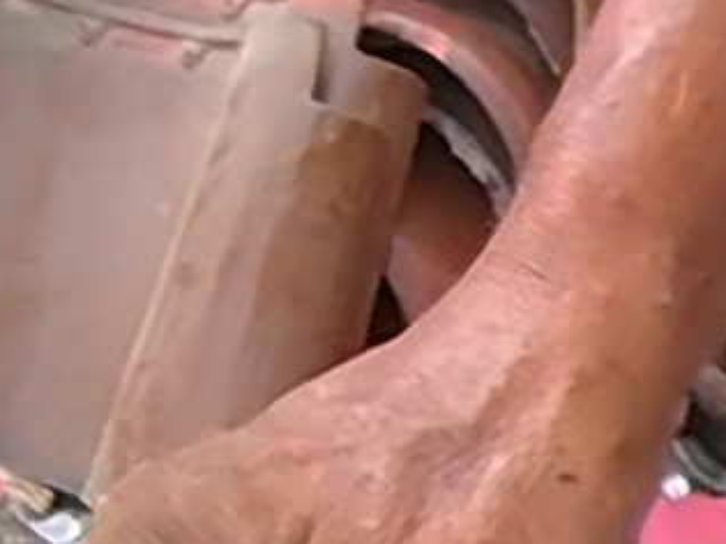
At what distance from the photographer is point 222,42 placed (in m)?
0.903

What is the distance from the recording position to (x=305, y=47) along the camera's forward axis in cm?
82.5

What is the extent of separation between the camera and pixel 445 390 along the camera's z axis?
238mm

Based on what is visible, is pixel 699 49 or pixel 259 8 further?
pixel 259 8

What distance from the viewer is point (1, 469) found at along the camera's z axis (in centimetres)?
87.0

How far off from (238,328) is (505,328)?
1.894 ft

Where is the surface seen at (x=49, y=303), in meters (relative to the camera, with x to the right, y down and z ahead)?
(-0.189, 0.019, 0.896)

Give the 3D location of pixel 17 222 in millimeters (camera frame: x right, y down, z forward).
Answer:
(-211, -30, 909)

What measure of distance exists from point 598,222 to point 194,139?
67.8cm

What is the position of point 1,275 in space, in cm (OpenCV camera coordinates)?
(-21.9, 0.2, 89.8)

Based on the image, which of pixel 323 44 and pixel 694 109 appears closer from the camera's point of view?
pixel 694 109

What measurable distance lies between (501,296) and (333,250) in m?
0.574

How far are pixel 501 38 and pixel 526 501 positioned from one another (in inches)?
26.04

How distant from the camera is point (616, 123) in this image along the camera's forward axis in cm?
25.7

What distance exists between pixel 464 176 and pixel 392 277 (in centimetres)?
8.0

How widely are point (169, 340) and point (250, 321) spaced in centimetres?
4.5

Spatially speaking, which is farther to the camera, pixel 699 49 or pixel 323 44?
pixel 323 44

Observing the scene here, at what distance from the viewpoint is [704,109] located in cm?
25.8

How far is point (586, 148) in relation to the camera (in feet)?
0.844

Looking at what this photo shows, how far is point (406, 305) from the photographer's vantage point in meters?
0.890

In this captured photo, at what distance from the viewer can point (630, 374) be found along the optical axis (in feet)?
0.799
